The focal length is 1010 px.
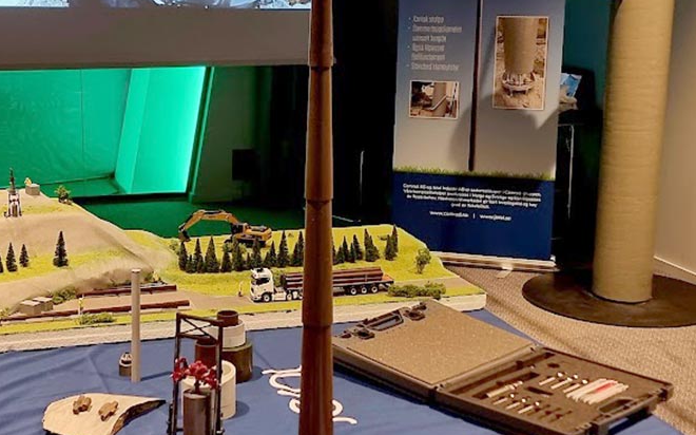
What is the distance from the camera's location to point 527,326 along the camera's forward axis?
4068mm

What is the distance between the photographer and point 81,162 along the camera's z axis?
6443 mm

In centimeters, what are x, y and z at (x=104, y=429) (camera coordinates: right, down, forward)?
(-41, 35, 171)

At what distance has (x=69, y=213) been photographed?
277 centimetres

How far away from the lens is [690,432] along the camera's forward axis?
322 cm

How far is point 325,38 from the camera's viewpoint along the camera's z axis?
51.8 inches

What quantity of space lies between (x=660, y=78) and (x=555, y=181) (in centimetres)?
87

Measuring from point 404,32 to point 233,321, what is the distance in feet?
10.2

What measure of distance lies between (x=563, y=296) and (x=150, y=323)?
2638 mm

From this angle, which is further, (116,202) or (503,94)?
(116,202)

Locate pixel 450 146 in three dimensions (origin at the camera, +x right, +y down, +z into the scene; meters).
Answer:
(0.48, -0.34, 4.77)

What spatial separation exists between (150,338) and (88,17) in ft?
11.4

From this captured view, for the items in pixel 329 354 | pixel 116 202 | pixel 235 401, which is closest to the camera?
pixel 329 354

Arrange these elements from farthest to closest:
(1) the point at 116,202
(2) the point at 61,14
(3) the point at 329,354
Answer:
1. (1) the point at 116,202
2. (2) the point at 61,14
3. (3) the point at 329,354

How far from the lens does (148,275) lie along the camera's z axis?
2510 millimetres

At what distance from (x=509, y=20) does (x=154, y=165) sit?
269 cm

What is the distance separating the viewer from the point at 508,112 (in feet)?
15.4

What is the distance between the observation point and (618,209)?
4.34 meters

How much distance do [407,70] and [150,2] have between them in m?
1.55

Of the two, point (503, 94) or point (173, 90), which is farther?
point (173, 90)

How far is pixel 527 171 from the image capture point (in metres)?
4.71

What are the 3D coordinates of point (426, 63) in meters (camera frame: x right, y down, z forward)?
(0.36, -0.72, 4.73)

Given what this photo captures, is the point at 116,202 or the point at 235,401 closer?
the point at 235,401
